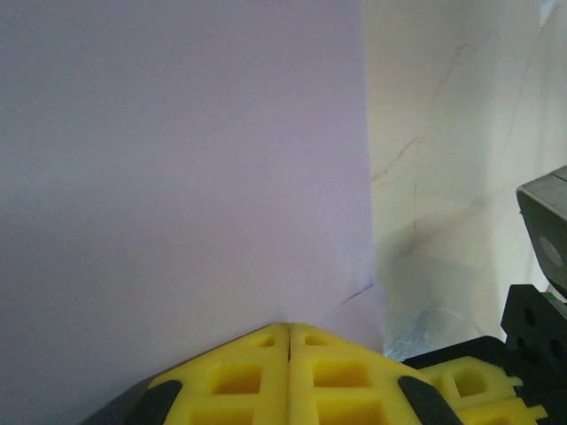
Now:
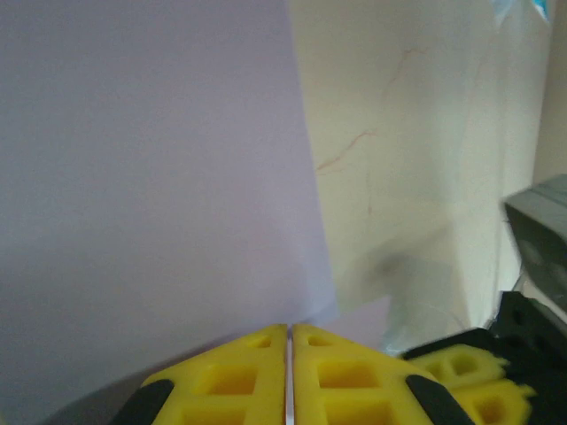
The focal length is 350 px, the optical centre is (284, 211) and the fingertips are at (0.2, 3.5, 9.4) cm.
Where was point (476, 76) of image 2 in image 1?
[522, 75]
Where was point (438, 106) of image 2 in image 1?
[486, 108]
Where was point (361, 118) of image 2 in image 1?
[411, 123]
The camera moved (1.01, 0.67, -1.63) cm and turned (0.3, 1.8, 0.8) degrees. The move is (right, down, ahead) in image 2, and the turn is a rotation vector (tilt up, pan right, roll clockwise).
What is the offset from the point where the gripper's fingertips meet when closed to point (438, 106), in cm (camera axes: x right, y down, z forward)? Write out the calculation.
In image 1: (486, 108)
Lens distortion: small
Corrected for the turn = (486, 108) rotated by (-0.3, -1.8, -0.8) degrees = (470, 109)
Parallax in x = 470 - 438 = 32 px
Pixels from centre = 470 - 284 = 186 px
Depth = (focal length * move right - pixels from centre * move ahead) / parallax = (350 * 1.01 - 186 * (-1.63)) / 32 = (353.5 - (-303.18)) / 32 = 656.68 / 32 = 20.5 cm
Right of the camera: about 9.2 cm
Down from the camera: about -6.2 cm
Offset = (right, down, depth) - fingertips = (9.2, -6.2, 20.5) - (0.2, 3.5, 9.4) = (9.0, -9.7, 11.1) cm
Between the fingers? no
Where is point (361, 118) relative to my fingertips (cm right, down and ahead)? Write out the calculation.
In image 1: (411, 123)
Lens distortion: small
Corrected for the turn = (411, 123) rotated by (-0.3, -1.8, -0.8) degrees = (397, 124)
Parallax in x = 397 - 361 = 36 px
Pixels from centre = 397 - 284 = 113 px
Depth = (focal length * move right - pixels from centre * move ahead) / parallax = (350 * 1.01 - 113 * (-1.63)) / 36 = (353.5 - (-184.19)) / 36 = 537.69 / 36 = 14.9 cm
Right of the camera = (x - centre x) * depth / focal length = (361 - 284) * 14.9 / 350 = 3.3 cm
Down from the camera = (y - centre y) * depth / focal length = (118 - 211) * 14.9 / 350 = -4.0 cm
Offset = (right, down, depth) - fingertips = (3.3, -4.0, 14.9) - (0.2, 3.5, 9.4) = (3.1, -7.5, 5.5) cm
Between the fingers? no
